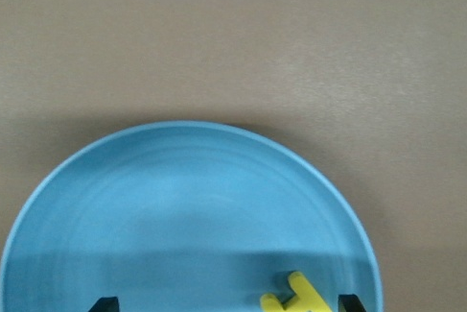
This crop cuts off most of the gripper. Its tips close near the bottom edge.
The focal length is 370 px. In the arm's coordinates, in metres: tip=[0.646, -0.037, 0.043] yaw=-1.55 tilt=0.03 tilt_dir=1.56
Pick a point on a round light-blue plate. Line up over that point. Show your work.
Round light-blue plate: pixel (89, 222)
Spot straight below the gripper: (236, 263)
Offset right in the picture ~ -0.081 m
Offset up in the picture ~ 0.025 m
Picture right, in the arm's axes = (cos(yaw), sin(yaw)) = (cos(-1.55), sin(-1.55)) = (0.021, -1.000)
Picture up, in the arm's axes = (-sin(yaw), cos(yaw)) = (1.000, 0.021)
Move = offset right * picture right + offset up * picture up = -0.081 * (0.021, -1.000) + 0.025 * (1.000, 0.021) = (0.023, 0.082) m
Goal = tip + move = (0.646, -0.037) + (0.023, 0.082) = (0.669, 0.045) m
Length of the move = sqrt(0.023**2 + 0.082**2) = 0.085 m
Lined up already (within 0.02 m)? 0.085 >= 0.02, so no
